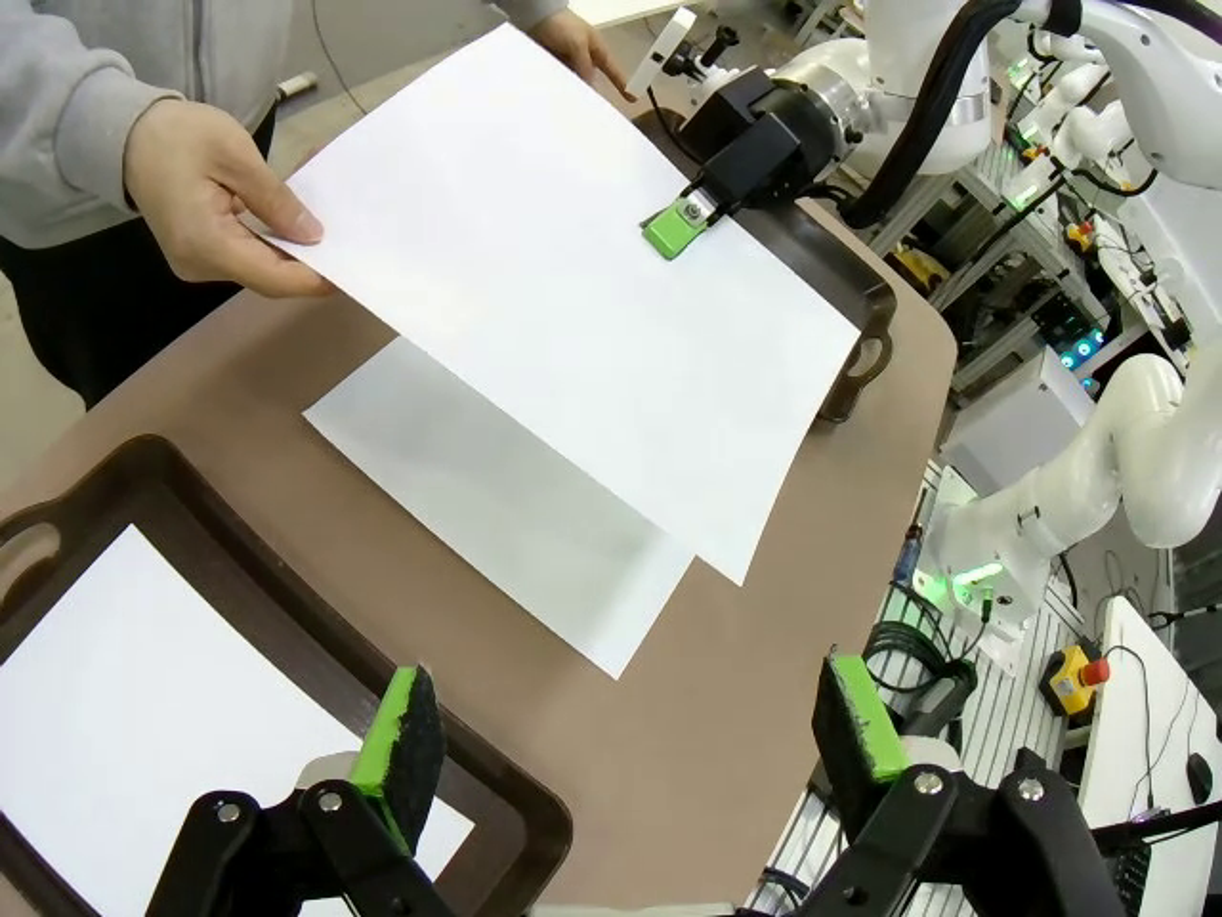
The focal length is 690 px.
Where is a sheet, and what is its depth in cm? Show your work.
Location: (569, 553)
Endpoints: (343, 380), (656, 618)
Size in pixels = √((656 − 343)² + (618 − 380)²) = 393 px
Real size ≈ 29.7 cm
Depth = focal length × real size ÷ size in pixels = 690 × 29.7 ÷ 393 = 52.1 cm
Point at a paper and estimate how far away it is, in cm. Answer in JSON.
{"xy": [482, 205], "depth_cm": 36.3}
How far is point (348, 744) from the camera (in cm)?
38.1
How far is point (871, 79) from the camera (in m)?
0.447
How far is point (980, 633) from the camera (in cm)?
80.2
